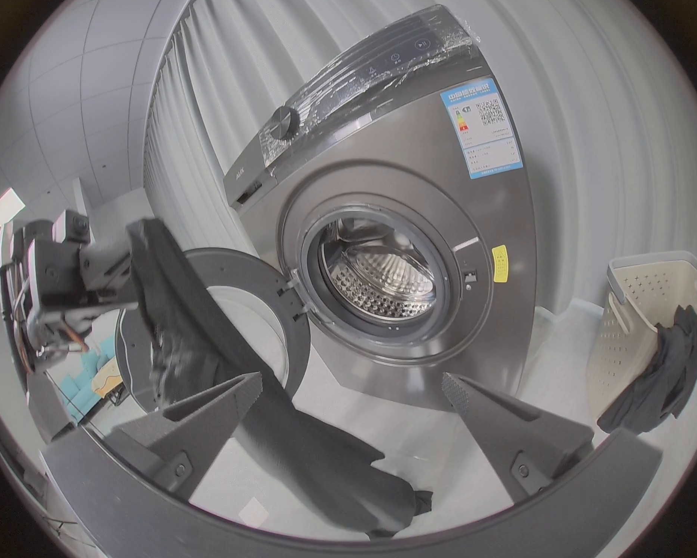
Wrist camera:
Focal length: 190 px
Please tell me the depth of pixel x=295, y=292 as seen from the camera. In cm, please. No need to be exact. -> 49 cm.
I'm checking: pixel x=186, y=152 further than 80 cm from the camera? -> Yes.
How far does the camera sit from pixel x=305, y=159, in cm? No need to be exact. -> 29 cm.
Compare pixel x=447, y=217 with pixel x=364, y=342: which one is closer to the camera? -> Pixel x=447, y=217.
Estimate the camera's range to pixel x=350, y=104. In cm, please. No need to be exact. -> 21 cm.
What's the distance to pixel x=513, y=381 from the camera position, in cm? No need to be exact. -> 31 cm.
